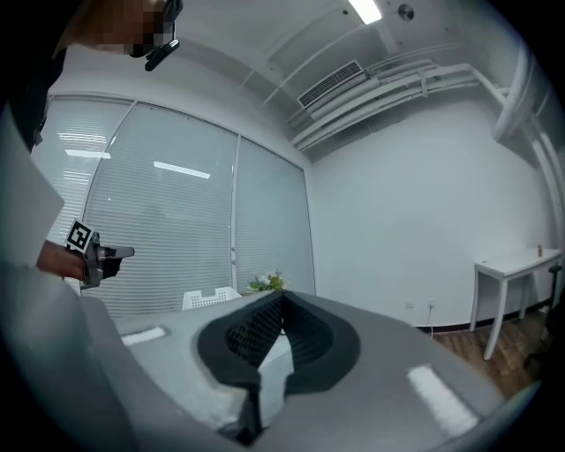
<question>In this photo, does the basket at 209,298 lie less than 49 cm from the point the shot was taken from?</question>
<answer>nope</answer>
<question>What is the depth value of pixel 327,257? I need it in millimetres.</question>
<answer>1791 mm</answer>
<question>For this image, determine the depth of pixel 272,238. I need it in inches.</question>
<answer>53.3 in</answer>
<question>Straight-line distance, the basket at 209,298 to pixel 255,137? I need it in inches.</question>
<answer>66.0 in</answer>
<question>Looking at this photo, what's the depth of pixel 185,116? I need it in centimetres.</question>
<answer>87.6 cm</answer>
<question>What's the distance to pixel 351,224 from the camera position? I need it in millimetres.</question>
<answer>1649 mm</answer>
